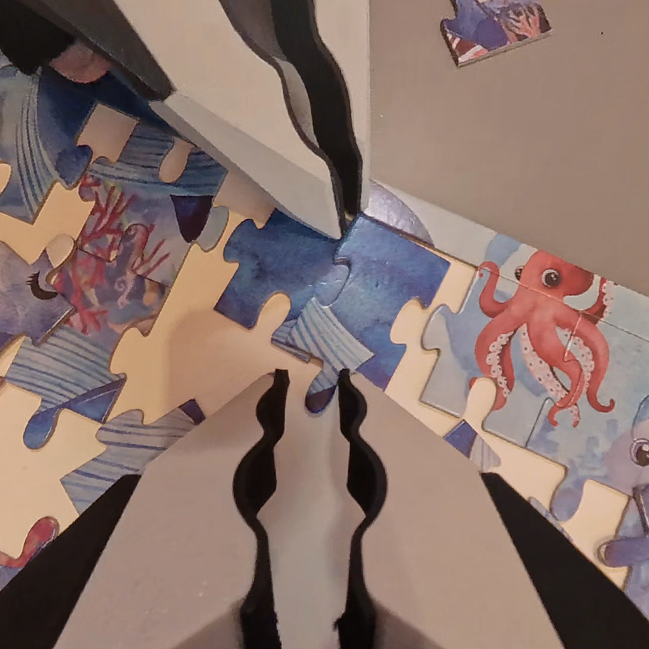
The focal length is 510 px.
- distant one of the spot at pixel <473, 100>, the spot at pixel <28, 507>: spot at pixel <473, 100>
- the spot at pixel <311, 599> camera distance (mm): 133
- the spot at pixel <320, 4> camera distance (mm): 129
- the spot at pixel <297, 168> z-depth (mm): 138
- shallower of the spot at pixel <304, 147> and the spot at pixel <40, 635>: spot at pixel <40, 635>
